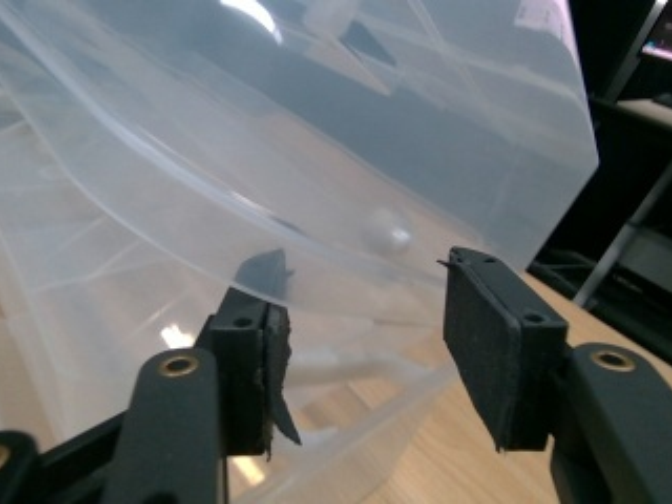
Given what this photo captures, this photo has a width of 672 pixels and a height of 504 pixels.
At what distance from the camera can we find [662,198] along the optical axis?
4.594ft

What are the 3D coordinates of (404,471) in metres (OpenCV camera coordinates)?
(0.038, 0.123, 0.254)

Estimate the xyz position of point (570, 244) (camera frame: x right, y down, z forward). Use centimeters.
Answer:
(101.3, -3.1, 198.0)

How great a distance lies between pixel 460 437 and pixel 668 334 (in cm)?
179.0

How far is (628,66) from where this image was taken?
1.396 m

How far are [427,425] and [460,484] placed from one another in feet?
0.127

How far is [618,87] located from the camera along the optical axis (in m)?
1.440

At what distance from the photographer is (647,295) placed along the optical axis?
1.775 m

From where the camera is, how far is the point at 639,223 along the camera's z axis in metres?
1.422

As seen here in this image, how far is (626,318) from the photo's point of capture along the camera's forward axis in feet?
5.536

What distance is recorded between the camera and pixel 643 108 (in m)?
1.055

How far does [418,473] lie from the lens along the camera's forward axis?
25.6cm

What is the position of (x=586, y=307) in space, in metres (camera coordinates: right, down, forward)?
(0.894, 0.199, 1.628)

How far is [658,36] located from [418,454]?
5.083ft

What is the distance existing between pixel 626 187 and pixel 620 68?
526 mm

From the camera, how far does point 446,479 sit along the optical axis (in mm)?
256
